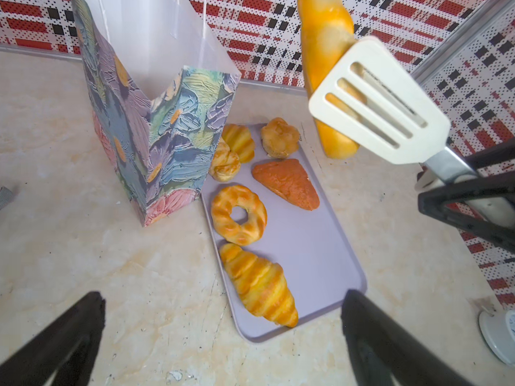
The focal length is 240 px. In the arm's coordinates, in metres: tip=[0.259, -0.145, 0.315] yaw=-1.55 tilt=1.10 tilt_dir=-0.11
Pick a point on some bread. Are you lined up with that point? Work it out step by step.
Bread: at (257, 276)
Spot straight below the gripper: (166, 340)
Offset right in the image ≈ 0.123 m
Offset up in the image ≈ 0.073 m
Image right, in the arm's axes = (cos(yaw), sin(yaw)) = (cos(-1.55), sin(-1.55)) = (0.021, -1.000)
Image up, in the arm's axes = (-sin(yaw), cos(yaw)) = (1.000, 0.021)
Move = offset right · image right + offset up · image up = 0.123 · (0.021, -1.000) + 0.073 · (1.000, 0.021) = (0.076, -0.121) m
Target = tip + move = (0.259, -0.145) + (0.076, -0.121) = (0.335, -0.266) m
Distance to move = √(0.076² + (-0.121)²) = 0.143 m
Lined up (within 0.02 m)? 0.143 ≥ 0.02, so no
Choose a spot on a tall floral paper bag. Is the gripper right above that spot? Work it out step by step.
Tall floral paper bag: at (158, 133)
Spot straight below the gripper: (166, 340)
Offset right in the image ≈ -0.041 m
Offset up in the image ≈ 0.149 m
Image right, in the arm's axes = (cos(yaw), sin(yaw)) = (cos(-1.55), sin(-1.55)) = (0.021, -1.000)
Image up, in the arm's axes = (-sin(yaw), cos(yaw)) = (1.000, 0.021)
Move = offset right · image right + offset up · image up = -0.041 · (0.021, -1.000) + 0.149 · (1.000, 0.021) = (0.148, 0.044) m
Target = tip + move = (0.259, -0.145) + (0.148, 0.044) = (0.407, -0.101) m
Distance to move = √(0.148² + 0.044²) = 0.154 m
Lined up (within 0.02 m)? 0.154 ≥ 0.02, so no
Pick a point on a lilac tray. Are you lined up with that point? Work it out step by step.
Lilac tray: at (303, 242)
Spot straight below the gripper: (166, 340)
Offset right in the image ≈ 0.238 m
Offset up in the image ≈ 0.145 m
Image right, in the arm's axes = (cos(yaw), sin(yaw)) = (cos(-1.55), sin(-1.55)) = (0.021, -1.000)
Image up, in the arm's axes = (-sin(yaw), cos(yaw)) = (1.000, 0.021)
Move = offset right · image right + offset up · image up = 0.238 · (0.021, -1.000) + 0.145 · (1.000, 0.021) = (0.150, -0.235) m
Target = tip + move = (0.259, -0.145) + (0.150, -0.235) = (0.409, -0.380) m
Distance to move = √(0.150² + (-0.235)²) = 0.279 m
Lined up (within 0.02 m)? 0.279 ≥ 0.02, so no
